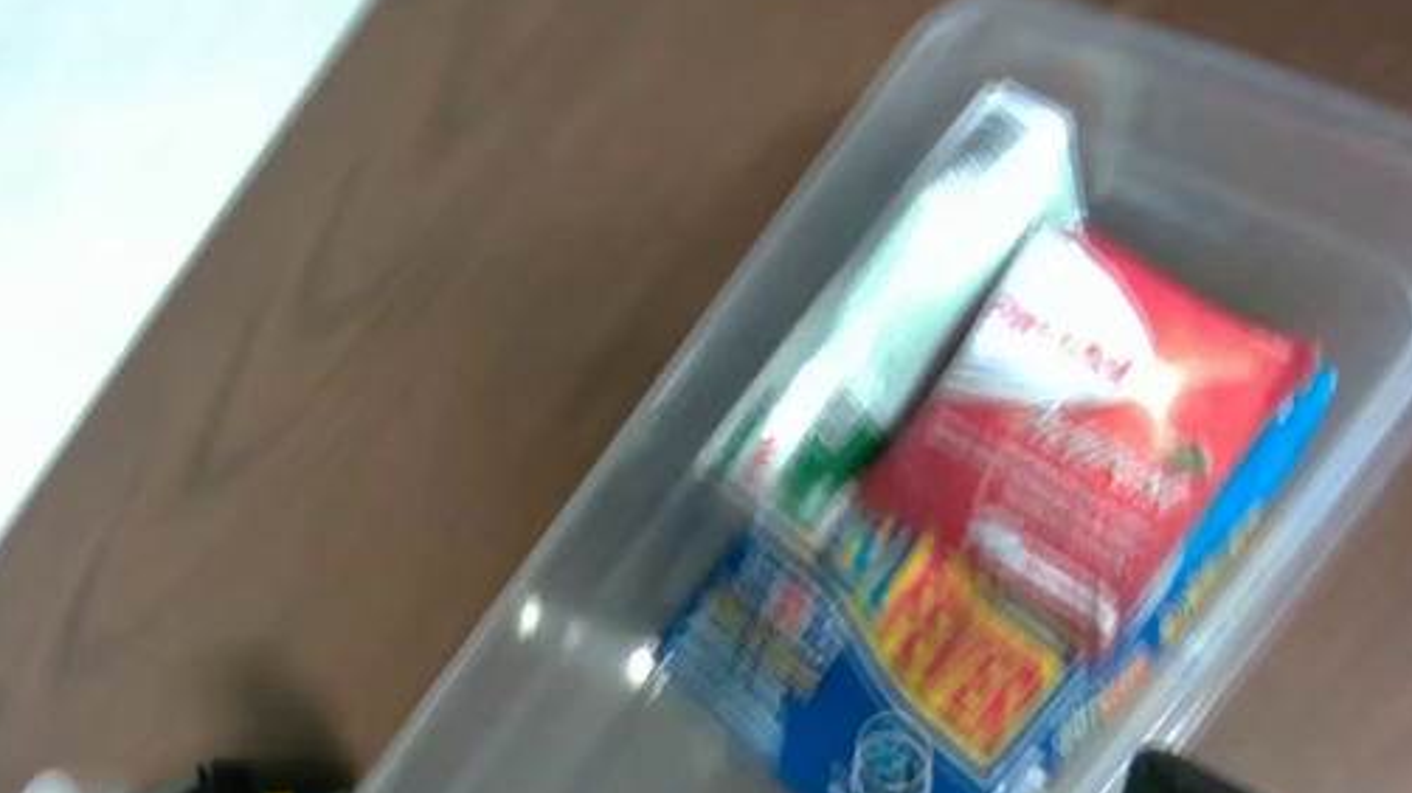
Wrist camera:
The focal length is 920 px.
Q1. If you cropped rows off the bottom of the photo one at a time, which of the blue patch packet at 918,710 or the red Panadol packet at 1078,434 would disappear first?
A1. the blue patch packet

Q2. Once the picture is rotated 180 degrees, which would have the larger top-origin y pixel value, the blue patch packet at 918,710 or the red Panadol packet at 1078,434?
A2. the red Panadol packet

